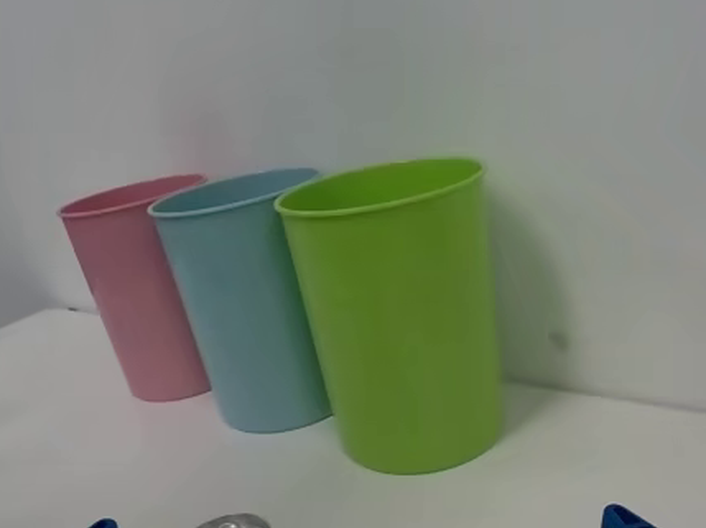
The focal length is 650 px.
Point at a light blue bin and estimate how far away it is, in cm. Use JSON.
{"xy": [231, 262], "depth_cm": 54.8}
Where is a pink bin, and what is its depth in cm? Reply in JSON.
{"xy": [116, 242], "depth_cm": 64.6}
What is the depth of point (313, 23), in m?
0.58
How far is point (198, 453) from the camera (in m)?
0.62
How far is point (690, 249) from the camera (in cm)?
48.4
